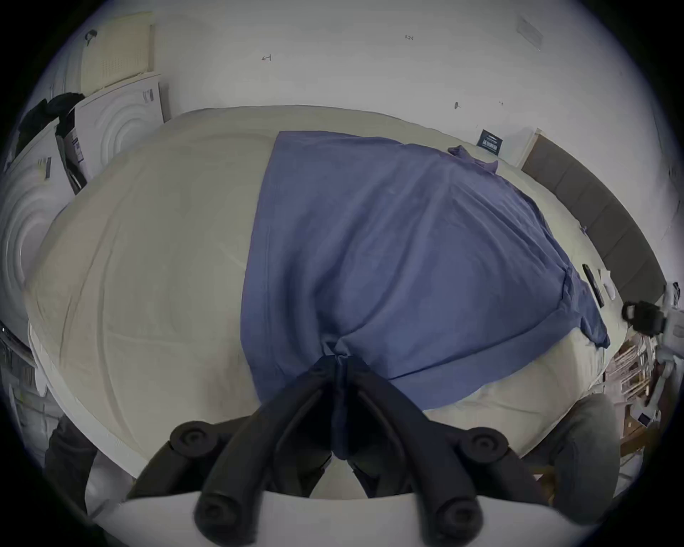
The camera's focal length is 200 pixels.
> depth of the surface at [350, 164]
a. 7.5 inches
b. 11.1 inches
b.
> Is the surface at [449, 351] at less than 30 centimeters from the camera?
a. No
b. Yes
b.
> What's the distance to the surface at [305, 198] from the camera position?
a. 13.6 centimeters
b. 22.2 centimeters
b.
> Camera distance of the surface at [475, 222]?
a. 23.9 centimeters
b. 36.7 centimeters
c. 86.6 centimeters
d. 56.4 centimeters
a.
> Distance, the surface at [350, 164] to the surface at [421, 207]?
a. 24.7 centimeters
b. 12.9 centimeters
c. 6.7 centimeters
b.
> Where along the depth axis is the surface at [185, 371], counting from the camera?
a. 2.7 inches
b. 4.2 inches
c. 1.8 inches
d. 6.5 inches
b.
